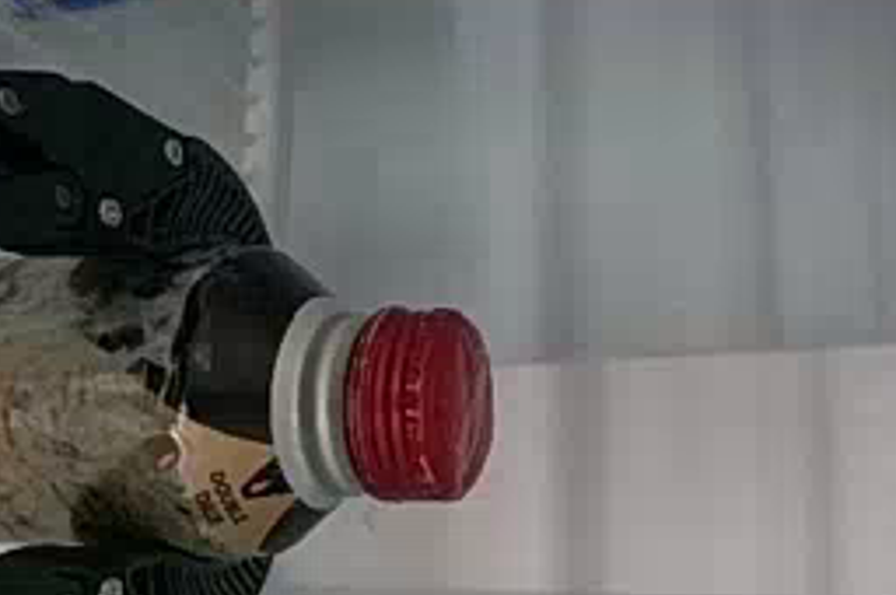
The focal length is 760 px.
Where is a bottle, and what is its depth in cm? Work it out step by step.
Pixel: (162, 404)
Opposite edges: (187, 257), (187, 547)
Apparent span = 547 - 257 = 290 px
Actual span ~ 5.5 cm
Distance from the camera = focal length * actual span / apparent span = 760 * 5.5 / 290 = 14.4 cm
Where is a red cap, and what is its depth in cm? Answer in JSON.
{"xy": [418, 383], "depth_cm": 13.1}
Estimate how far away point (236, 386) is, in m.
0.135
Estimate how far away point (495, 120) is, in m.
0.317
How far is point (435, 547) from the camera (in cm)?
28.3
